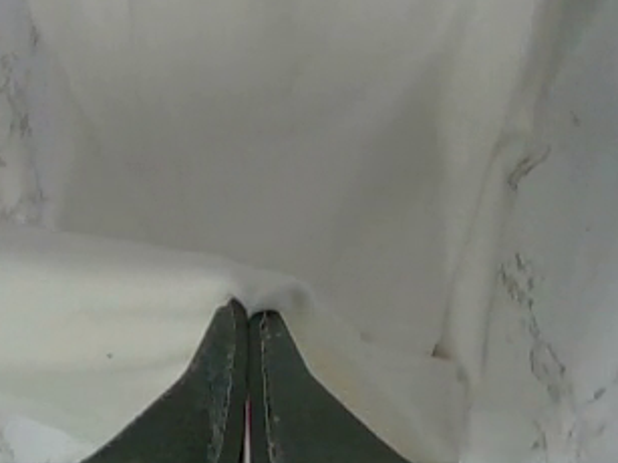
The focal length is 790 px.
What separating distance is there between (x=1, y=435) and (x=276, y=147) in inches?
9.97

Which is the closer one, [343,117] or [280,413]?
[280,413]

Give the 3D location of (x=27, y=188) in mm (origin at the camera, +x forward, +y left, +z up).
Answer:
(395, 145, 22)

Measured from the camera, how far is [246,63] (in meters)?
0.322

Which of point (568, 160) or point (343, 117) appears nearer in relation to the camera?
point (568, 160)

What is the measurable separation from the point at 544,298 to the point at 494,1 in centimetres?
10.5

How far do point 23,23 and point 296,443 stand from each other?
0.346m

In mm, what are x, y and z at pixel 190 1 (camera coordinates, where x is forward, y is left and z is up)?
(330, 51, 98)

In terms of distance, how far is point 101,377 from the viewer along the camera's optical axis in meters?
0.190

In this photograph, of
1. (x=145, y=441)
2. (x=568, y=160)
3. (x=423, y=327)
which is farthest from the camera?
(x=423, y=327)

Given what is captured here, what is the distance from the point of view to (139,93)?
0.351 metres

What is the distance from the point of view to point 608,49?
10.23 inches

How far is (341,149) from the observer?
0.306 metres

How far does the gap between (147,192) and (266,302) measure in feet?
0.738

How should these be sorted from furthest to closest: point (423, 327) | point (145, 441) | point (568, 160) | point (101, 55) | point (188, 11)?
point (101, 55), point (188, 11), point (423, 327), point (568, 160), point (145, 441)

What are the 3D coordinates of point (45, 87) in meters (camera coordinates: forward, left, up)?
(0.378, 0.130, 0.071)

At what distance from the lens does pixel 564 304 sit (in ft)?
0.925

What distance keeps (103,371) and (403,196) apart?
147 millimetres

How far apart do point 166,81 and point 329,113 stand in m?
0.082

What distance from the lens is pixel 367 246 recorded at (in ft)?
1.006

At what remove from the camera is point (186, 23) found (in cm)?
33.3

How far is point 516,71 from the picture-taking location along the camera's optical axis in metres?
0.266

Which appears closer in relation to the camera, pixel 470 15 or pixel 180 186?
pixel 470 15
